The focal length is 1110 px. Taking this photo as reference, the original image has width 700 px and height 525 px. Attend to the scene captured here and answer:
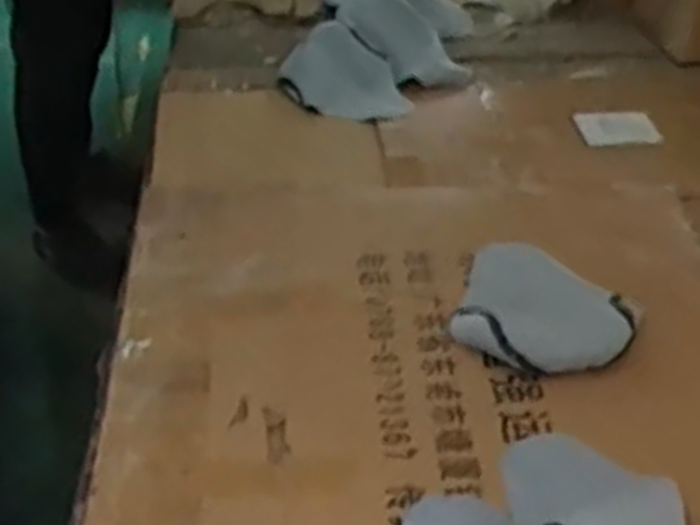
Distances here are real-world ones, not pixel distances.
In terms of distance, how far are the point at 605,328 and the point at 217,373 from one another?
46.1 centimetres

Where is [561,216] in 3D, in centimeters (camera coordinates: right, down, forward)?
(31.0, -6.8, 160.8)

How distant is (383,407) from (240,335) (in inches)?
8.67

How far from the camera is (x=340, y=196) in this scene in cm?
162.3

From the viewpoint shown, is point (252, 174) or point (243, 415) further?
point (252, 174)

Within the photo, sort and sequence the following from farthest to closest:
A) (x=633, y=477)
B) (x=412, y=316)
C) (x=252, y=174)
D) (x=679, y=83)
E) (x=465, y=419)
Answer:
(x=679, y=83) > (x=252, y=174) > (x=412, y=316) > (x=465, y=419) > (x=633, y=477)

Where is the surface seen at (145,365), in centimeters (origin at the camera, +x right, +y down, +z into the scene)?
(-24.5, 12.4, 135.0)

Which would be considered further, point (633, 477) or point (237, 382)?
point (237, 382)

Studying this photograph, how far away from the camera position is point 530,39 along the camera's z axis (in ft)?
7.004

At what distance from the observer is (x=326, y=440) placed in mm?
1217

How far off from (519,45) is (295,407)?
1098mm

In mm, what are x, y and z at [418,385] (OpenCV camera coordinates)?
(80, 144, 1299)

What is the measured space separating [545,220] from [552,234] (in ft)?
0.122

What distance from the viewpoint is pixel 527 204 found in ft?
5.306

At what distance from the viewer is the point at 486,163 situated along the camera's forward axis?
173.0 centimetres

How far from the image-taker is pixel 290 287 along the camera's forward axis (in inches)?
57.80

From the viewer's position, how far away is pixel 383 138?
179.3 centimetres

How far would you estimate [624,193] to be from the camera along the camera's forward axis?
1684 mm

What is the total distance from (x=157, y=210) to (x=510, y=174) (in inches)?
21.24

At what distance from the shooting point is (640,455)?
3.885ft

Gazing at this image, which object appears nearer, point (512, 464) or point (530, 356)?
point (512, 464)

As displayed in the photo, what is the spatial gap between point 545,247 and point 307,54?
2.131 feet

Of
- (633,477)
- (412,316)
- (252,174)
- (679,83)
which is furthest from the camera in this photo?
(679,83)
